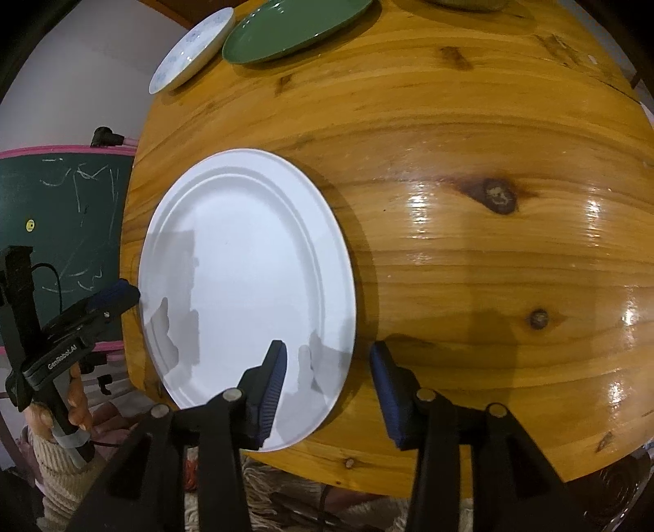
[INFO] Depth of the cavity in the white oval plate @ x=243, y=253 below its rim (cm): 2 cm
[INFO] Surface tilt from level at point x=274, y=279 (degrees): 1 degree
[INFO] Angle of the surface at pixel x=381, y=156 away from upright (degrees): 90 degrees
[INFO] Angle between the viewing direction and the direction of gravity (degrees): 23 degrees
